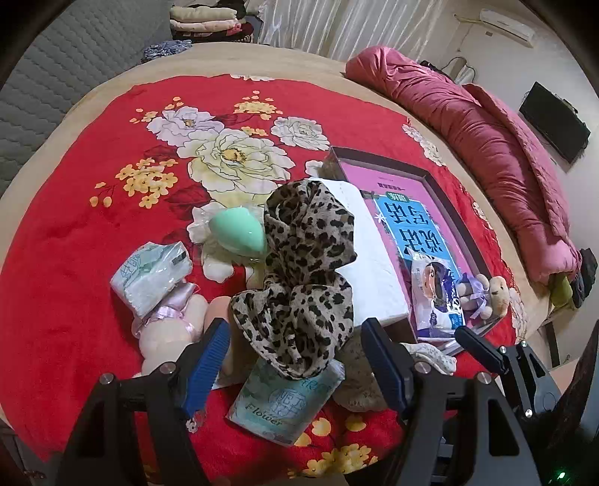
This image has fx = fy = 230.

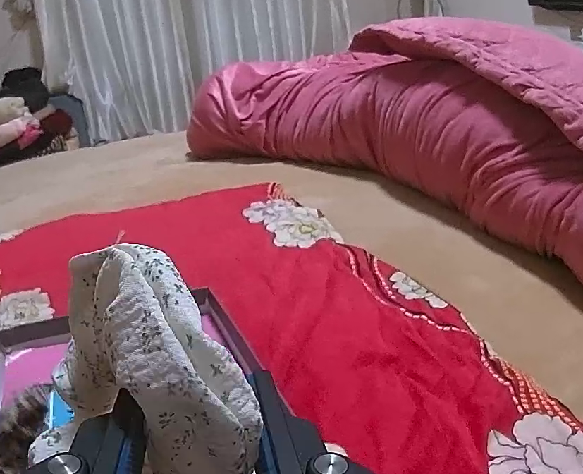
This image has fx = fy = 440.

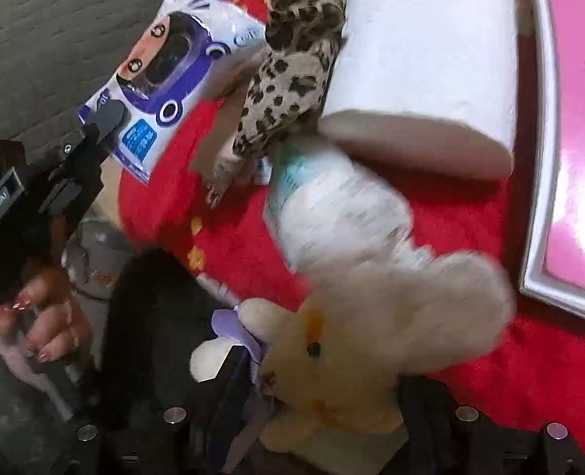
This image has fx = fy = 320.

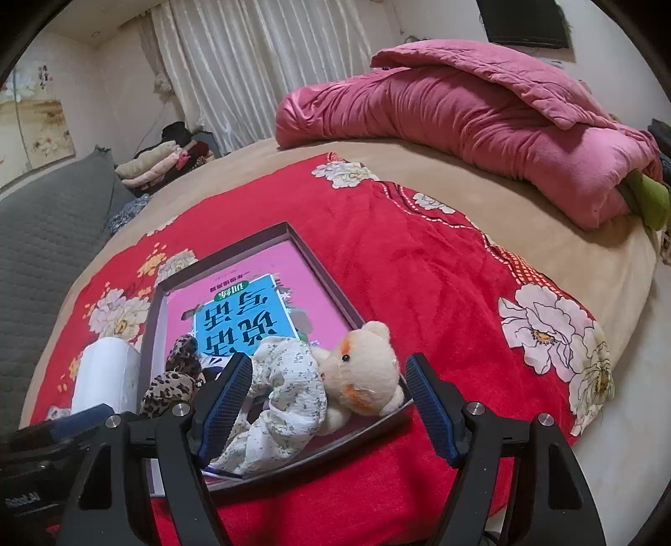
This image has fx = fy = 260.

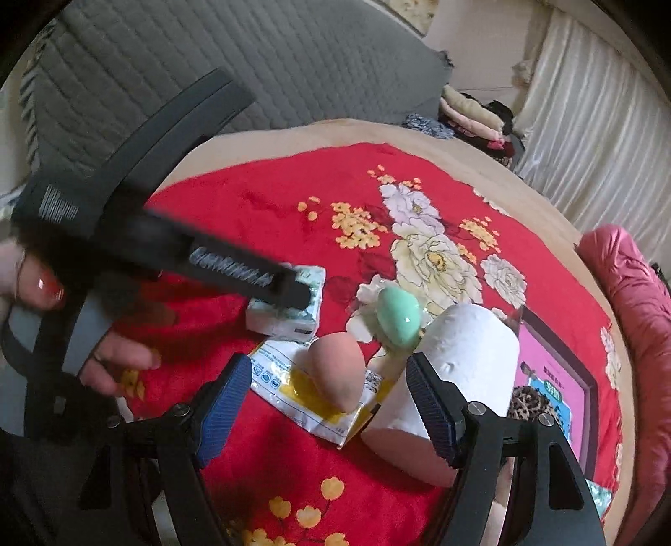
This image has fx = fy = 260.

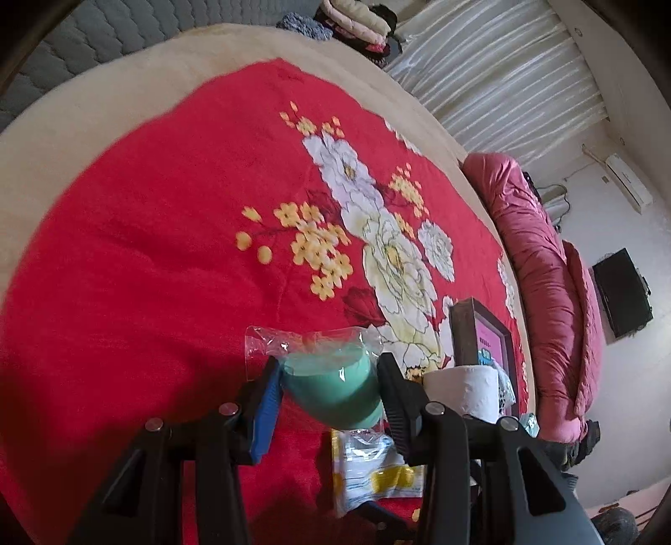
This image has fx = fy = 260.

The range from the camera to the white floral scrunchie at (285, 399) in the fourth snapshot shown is 5.5 inches.
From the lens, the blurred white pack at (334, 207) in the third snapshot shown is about 5.0 inches away.
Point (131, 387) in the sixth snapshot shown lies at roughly 4.2 inches from the camera.
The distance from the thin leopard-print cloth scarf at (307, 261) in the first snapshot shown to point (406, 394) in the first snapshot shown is 3.1 inches.
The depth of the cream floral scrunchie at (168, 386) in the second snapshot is 3.1 inches.
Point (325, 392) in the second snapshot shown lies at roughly 12.2 inches from the camera.
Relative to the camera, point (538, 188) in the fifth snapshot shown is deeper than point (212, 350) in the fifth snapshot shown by 65.5 inches.
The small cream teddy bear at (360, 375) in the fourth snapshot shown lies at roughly 5.6 inches from the camera.
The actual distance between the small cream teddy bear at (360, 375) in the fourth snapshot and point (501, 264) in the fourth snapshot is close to 8.0 inches.
